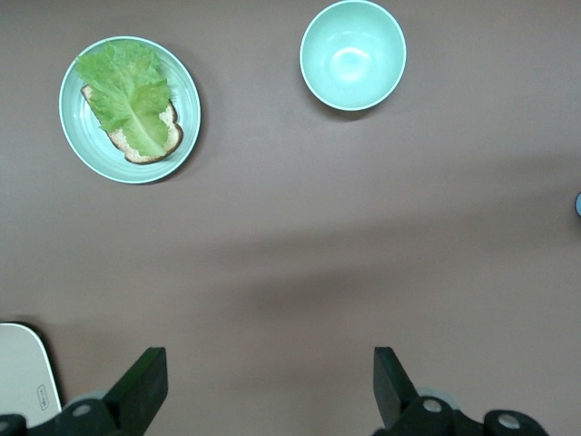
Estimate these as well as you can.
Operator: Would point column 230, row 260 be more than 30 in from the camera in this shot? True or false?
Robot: False.
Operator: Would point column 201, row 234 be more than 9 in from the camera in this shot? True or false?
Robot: True.
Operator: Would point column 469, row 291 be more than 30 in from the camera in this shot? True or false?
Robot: False.
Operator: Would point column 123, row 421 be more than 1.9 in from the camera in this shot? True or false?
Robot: True.
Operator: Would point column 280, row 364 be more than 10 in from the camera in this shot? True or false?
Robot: True.
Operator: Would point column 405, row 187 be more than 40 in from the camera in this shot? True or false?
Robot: False.
